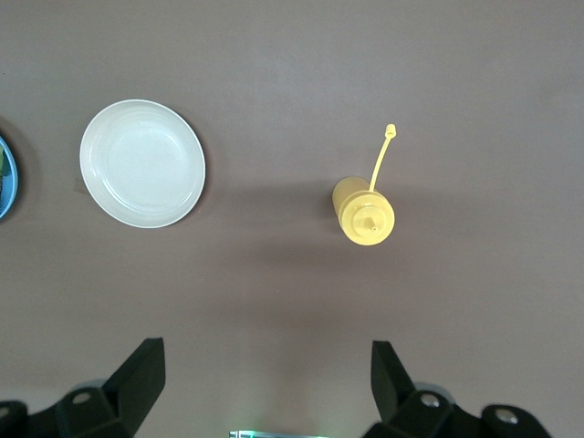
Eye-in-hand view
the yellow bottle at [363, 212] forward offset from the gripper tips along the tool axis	24.2 centimetres
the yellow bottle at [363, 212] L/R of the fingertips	Right
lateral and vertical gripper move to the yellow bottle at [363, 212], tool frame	9.2 centimetres to the right, then 4.1 centimetres up
